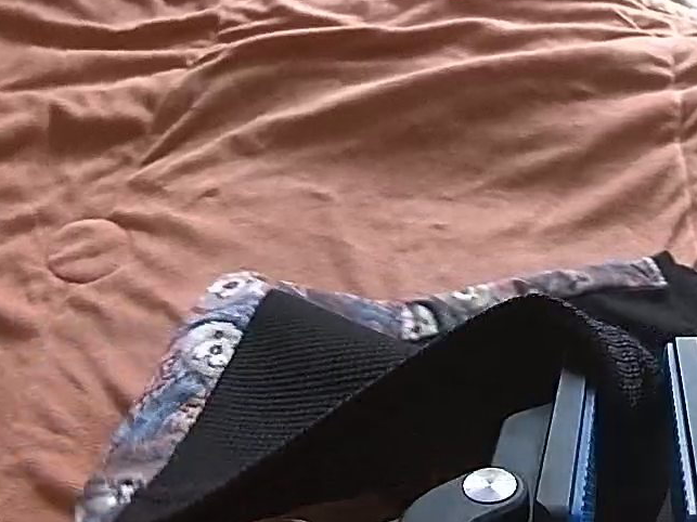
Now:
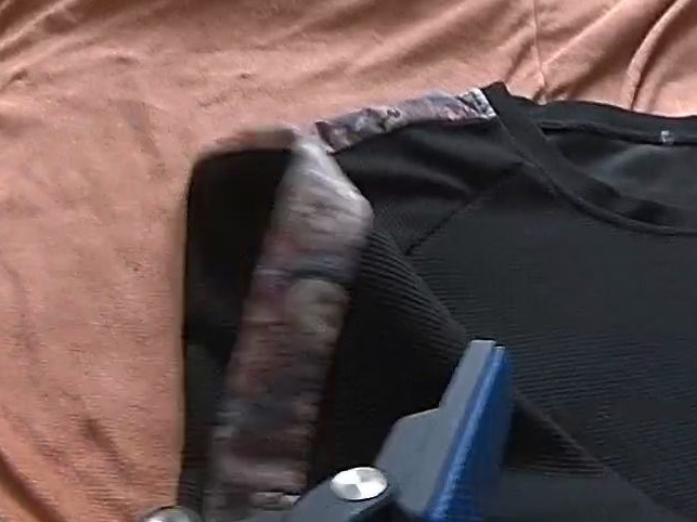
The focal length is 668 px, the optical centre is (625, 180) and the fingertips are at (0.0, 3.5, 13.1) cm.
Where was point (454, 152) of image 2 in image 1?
[634, 316]
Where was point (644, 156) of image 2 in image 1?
out of view
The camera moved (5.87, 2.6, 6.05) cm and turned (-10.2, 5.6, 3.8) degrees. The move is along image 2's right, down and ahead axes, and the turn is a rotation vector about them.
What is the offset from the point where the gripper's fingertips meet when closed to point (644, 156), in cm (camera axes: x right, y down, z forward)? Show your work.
In image 1: out of view, so can't triangulate
Estimated depth ≈ 39.5 cm
Right of the camera = (x - centre x) · depth / focal length = (644 - 625) · 39.5 / 668 = 1.1 cm
Down from the camera = (y - centre y) · depth / focal length = (156 - 180) · 39.5 / 668 = -1.4 cm
Offset = (right, down, depth) - fingertips = (1.1, -1.4, 39.5) - (0.0, 3.5, 13.1) = (1.1, -4.9, 26.4) cm
Is that point where the fingertips would close? no
